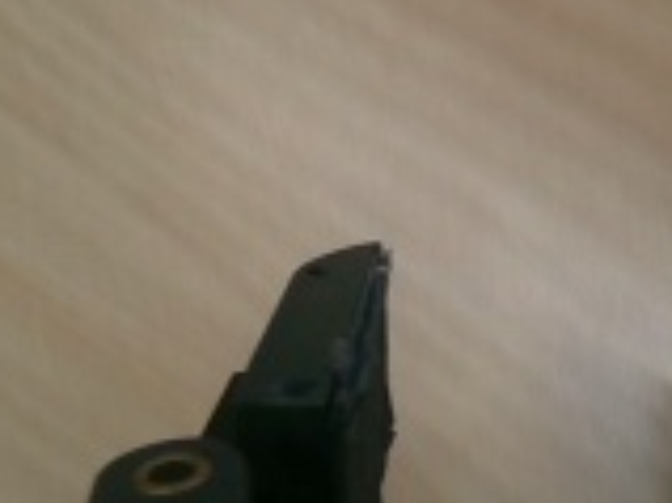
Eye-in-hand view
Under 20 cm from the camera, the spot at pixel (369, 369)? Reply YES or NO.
YES
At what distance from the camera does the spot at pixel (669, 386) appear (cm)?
~12.5 cm
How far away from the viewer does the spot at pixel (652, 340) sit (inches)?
~5.0 in
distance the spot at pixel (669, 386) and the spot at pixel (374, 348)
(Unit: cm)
~5.7 cm
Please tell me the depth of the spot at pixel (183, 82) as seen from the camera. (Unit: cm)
~16.6 cm
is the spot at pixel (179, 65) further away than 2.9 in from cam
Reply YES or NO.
YES
